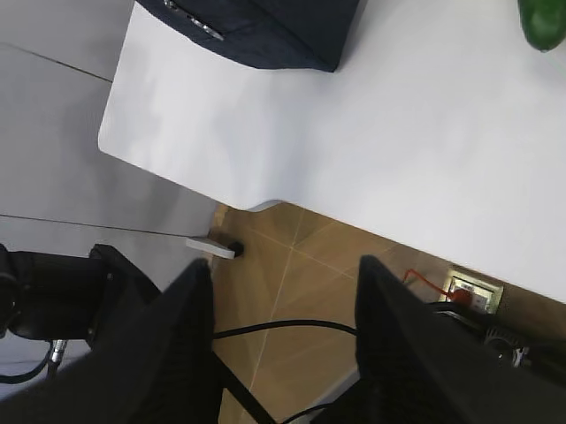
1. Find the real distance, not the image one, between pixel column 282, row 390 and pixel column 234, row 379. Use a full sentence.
In the real scene, pixel column 282, row 390 and pixel column 234, row 379 are separated by 0.923m, point to point.
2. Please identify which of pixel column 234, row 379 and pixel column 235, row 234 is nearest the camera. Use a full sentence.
In this photo, of pixel column 234, row 379 and pixel column 235, row 234, the one closer to the camera is pixel column 234, row 379.
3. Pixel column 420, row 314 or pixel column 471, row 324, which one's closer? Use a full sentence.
Out of pixel column 471, row 324 and pixel column 420, row 314, closest to the camera is pixel column 420, row 314.
